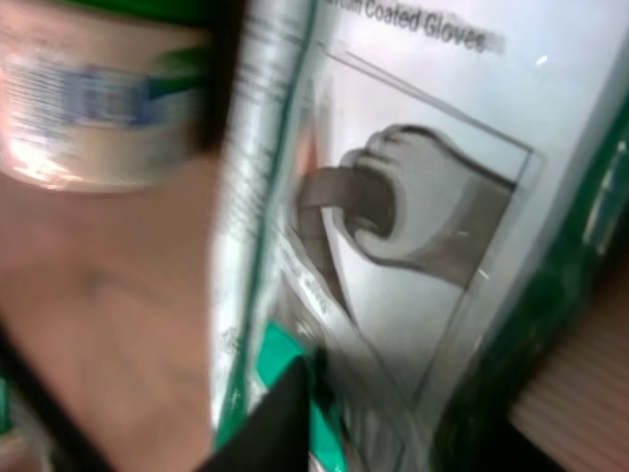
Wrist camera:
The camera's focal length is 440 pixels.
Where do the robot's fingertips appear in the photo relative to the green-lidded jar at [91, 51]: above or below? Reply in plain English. The robot's fingertips appear below the green-lidded jar at [91, 51] in the photo.
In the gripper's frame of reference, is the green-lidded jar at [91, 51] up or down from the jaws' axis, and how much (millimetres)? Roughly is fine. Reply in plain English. The gripper's vertical error to the green-lidded jar at [91, 51], expressed in its own frame, is 66 mm up.
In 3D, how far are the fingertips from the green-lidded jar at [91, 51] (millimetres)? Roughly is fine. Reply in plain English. From the end effector fingertips to the green-lidded jar at [91, 51] it is 127 mm.
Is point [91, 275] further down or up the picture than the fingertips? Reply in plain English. In the picture, point [91, 275] appears further up.
